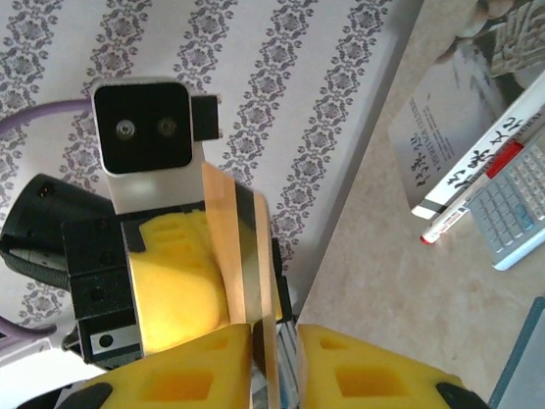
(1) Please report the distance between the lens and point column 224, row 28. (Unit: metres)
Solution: 0.678 metres
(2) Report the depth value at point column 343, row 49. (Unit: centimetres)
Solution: 71.9 centimetres
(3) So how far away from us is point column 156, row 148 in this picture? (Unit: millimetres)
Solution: 180 millimetres
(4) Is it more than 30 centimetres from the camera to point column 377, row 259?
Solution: yes
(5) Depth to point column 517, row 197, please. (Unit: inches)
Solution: 12.8 inches
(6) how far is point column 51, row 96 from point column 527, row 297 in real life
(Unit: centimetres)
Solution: 72.9 centimetres
